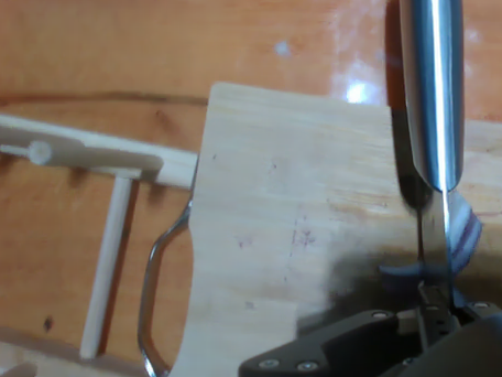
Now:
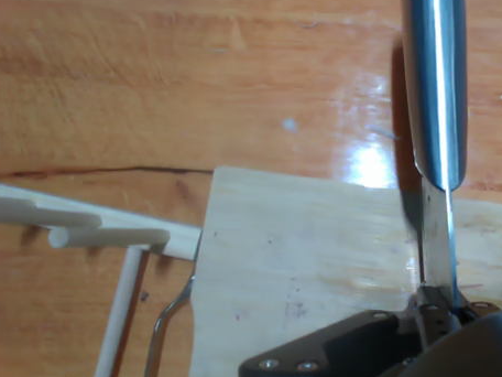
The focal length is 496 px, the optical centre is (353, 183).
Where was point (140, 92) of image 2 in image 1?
[111, 8]
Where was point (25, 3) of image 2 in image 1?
out of view
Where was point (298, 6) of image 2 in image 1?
out of view
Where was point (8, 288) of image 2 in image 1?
out of view
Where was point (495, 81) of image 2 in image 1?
out of view
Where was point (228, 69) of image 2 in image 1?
out of view
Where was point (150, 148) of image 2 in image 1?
[124, 73]
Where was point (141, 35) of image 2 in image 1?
out of view
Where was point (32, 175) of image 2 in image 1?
out of view
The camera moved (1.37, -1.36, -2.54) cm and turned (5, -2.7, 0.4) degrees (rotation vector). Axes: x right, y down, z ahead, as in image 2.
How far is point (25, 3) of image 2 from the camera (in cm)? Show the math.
Match in image 1: out of view, so can't triangulate
Depth ≈ 33.8 cm
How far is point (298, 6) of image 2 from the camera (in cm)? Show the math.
Match in image 1: out of view, so can't triangulate
Depth ≈ 32.5 cm
